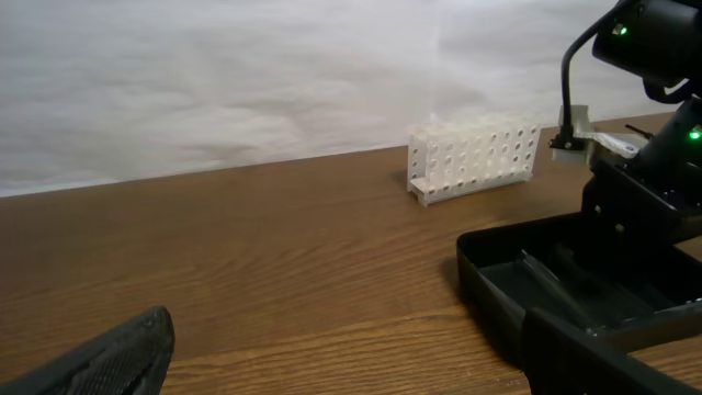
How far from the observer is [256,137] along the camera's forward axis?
60.8cm

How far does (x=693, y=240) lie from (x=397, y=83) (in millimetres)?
436

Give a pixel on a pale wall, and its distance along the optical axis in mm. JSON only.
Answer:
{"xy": [219, 76], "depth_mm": 550}

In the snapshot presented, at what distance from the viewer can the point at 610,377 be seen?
0.212ft

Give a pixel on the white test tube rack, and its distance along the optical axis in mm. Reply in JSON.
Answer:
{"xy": [474, 159], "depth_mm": 480}

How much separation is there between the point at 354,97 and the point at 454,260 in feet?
1.12

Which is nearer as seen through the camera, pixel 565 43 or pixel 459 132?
pixel 459 132

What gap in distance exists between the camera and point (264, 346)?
0.30m

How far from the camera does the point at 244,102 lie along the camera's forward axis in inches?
22.67

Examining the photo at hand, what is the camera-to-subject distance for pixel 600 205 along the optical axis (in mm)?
295

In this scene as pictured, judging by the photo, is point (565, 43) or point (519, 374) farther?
point (565, 43)

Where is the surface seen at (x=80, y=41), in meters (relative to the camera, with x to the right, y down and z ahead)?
(-0.370, -0.222, 0.496)

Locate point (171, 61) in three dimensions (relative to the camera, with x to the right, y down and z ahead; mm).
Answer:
(-257, -204, 529)

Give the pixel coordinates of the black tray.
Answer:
[496, 273]

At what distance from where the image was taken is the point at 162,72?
53.4 centimetres

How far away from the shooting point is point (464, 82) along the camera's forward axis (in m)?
0.62

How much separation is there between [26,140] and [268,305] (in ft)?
1.66

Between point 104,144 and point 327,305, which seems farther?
point 104,144

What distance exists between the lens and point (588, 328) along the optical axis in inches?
11.60

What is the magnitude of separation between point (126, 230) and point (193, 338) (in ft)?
0.78
